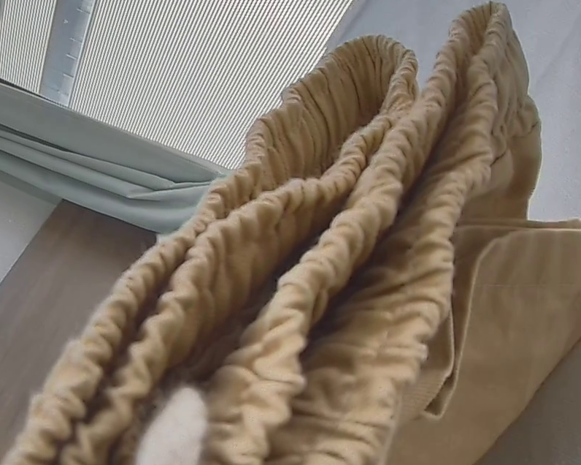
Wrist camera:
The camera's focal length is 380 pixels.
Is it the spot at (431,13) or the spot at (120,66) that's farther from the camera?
The spot at (120,66)
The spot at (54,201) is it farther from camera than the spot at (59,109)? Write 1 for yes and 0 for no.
1
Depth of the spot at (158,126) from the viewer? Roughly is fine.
109 centimetres
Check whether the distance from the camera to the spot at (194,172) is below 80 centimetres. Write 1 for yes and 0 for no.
0
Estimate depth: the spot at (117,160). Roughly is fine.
106 centimetres
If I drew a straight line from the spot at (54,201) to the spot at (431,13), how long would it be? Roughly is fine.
123 centimetres
